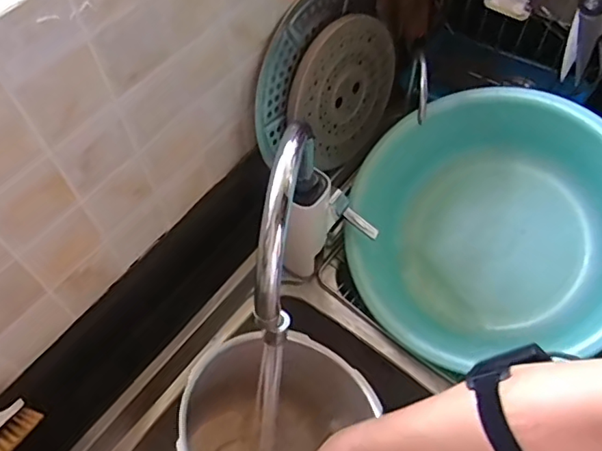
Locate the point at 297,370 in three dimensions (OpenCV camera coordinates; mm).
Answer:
(-5, 165, 634)

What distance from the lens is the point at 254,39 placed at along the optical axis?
0.594 metres

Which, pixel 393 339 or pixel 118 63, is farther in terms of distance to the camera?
pixel 393 339

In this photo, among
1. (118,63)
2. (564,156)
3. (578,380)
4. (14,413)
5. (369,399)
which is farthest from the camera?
(564,156)

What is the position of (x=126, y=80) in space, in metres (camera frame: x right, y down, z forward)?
(-0.159, -0.133, 0.473)

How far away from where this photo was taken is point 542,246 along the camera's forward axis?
31.09 inches

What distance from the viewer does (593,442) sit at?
37.6cm

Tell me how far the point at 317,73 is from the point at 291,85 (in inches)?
1.58

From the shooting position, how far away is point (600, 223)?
72.6cm

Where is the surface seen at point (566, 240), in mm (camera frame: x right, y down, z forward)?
(373, 20, 771)

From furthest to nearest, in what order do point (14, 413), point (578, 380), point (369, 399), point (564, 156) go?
point (564, 156)
point (369, 399)
point (14, 413)
point (578, 380)

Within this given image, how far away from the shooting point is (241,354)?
668 mm

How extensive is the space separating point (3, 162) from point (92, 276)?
0.671 ft

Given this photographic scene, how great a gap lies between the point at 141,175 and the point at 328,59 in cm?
29.1

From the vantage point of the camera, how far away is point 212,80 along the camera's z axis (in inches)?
22.93

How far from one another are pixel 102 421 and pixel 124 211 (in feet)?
0.986

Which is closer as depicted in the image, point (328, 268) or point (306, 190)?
point (306, 190)

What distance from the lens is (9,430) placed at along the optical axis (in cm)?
52.2

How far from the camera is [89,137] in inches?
18.63

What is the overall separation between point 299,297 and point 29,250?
0.388 metres

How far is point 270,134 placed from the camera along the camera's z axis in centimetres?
68.2

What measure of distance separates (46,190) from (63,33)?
5.60 inches

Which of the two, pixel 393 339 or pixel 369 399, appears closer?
pixel 369 399
